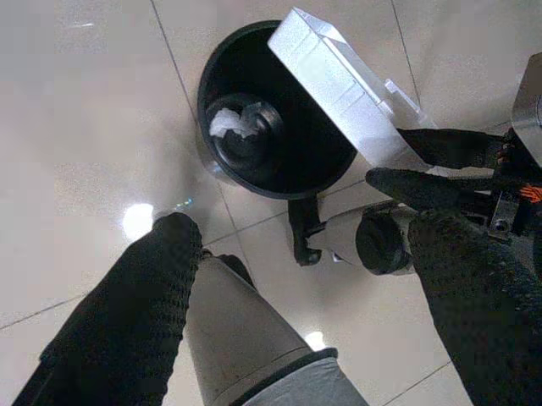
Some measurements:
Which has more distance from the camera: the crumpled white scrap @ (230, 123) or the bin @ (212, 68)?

The crumpled white scrap.

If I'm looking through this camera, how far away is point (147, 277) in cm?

7.1 cm.

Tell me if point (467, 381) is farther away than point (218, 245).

No.

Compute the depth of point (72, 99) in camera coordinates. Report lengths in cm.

57.1 cm.

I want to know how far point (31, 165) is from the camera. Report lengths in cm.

55.6 cm.

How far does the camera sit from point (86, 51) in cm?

57.5 cm.

